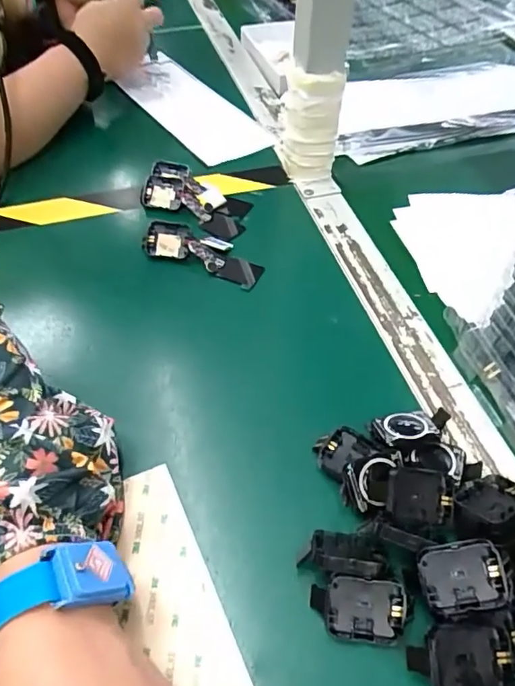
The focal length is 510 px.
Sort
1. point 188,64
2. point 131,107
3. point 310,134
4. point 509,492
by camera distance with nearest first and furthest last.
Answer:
point 509,492
point 310,134
point 131,107
point 188,64

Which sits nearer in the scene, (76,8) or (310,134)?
(310,134)

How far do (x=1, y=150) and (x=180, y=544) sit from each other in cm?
44.2

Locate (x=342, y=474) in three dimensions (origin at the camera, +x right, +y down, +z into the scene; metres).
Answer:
(0.052, 0.082, 0.310)

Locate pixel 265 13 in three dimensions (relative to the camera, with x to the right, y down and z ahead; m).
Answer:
(0.014, -0.583, 0.943)

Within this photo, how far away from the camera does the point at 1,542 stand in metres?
0.234

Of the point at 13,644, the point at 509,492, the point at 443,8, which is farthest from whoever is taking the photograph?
the point at 443,8

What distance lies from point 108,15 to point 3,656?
0.767 metres

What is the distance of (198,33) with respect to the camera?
2.763 ft

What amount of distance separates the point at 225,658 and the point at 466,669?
0.393 feet

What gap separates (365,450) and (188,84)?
59.9cm

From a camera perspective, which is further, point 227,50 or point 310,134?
point 227,50

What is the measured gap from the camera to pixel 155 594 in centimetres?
27.6

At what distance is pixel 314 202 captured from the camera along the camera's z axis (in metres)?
0.524

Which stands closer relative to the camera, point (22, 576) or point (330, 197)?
point (22, 576)

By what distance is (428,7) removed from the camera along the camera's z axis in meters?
0.893

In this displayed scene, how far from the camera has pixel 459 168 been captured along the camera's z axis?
0.623 meters

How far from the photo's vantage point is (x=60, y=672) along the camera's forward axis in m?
0.196

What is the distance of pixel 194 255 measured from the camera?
457mm

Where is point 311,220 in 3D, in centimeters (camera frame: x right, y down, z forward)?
(5.2, -11.7, 49.9)

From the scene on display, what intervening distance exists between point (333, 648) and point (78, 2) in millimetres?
838

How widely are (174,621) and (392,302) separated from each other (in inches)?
11.49

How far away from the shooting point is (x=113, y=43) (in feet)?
2.405
